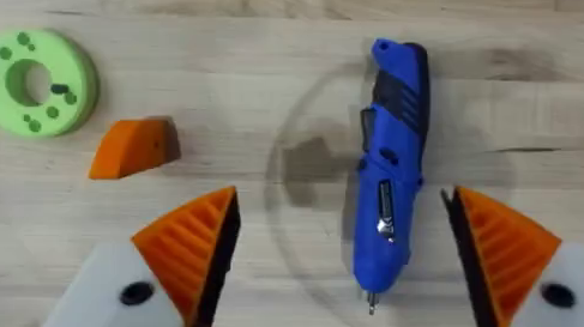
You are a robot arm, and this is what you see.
estimated width of the blue screwdriver: 5.2 cm.
the blue screwdriver tip-to-tip length: 19.7 cm.
range the blue screwdriver at pixel (396, 115) to the lime-green disc at pixel (20, 49): 30.2 cm.
depth to the blue screwdriver: 34.0 cm.
